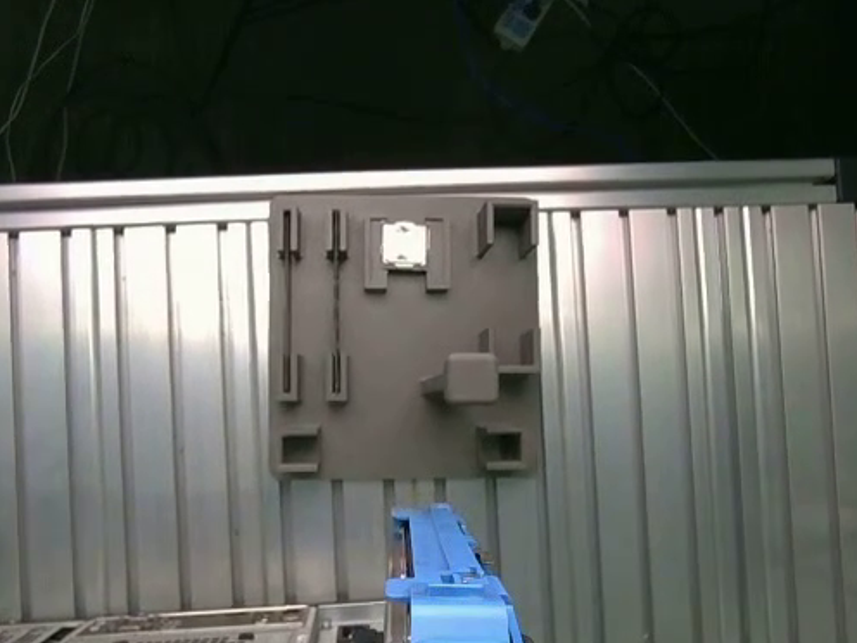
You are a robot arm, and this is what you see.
1. Which vertical direction in the frame gets the grey holder plate at (406, 343) over to the disk?
down
2. Considering the gripper fingers open to 500 millimetres, is the grey holder plate at (406, 343) too wide to fit between them? (yes/no)
No.
3. The grey holder plate at (406, 343) stays put; to reach it, must the disk move farther from the camera or closer to it?
farther
